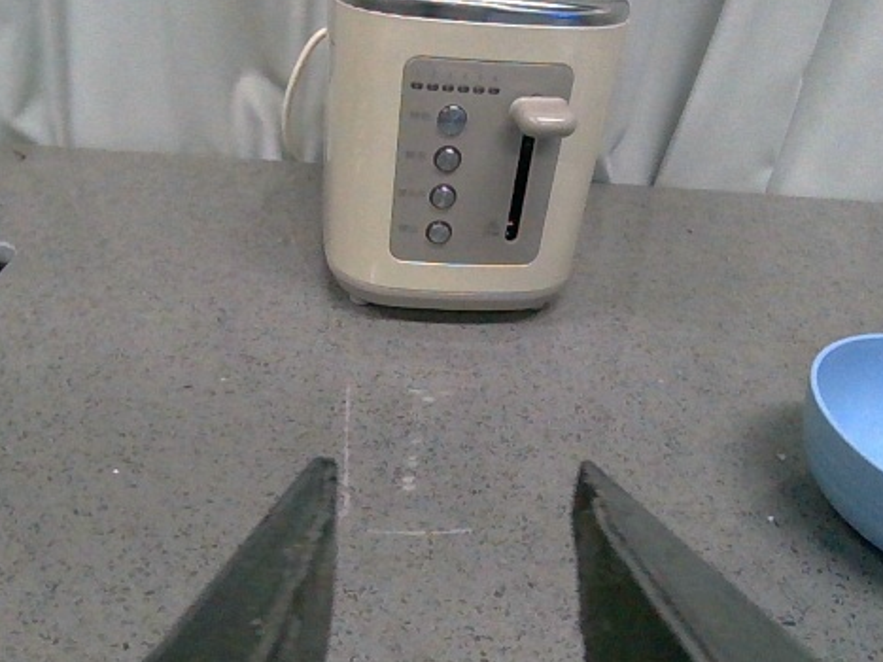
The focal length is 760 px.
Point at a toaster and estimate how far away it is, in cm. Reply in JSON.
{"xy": [475, 50], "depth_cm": 37.4}
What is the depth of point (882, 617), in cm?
30.3
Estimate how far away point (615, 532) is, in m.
0.082
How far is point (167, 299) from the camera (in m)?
0.474
